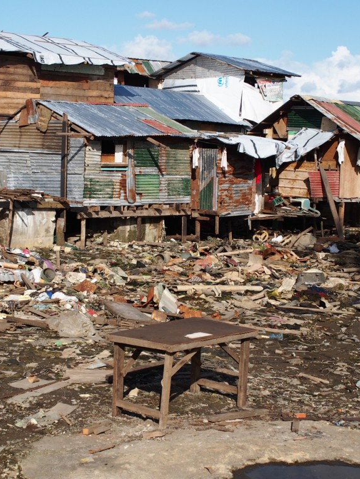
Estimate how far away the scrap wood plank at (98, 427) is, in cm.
707.8
